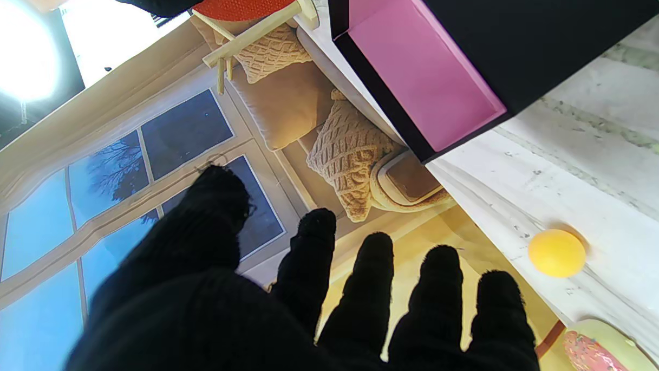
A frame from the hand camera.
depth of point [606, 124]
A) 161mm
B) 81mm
A

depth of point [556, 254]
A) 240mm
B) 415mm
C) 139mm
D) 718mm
A

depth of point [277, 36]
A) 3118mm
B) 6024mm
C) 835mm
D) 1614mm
C

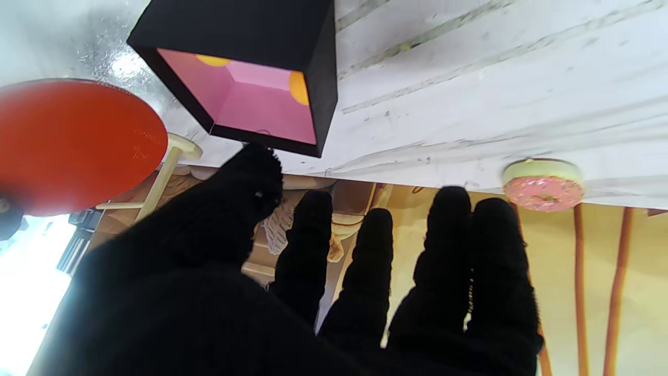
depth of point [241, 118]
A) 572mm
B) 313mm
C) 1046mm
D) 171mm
B

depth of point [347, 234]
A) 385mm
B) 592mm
B

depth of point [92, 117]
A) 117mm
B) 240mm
B

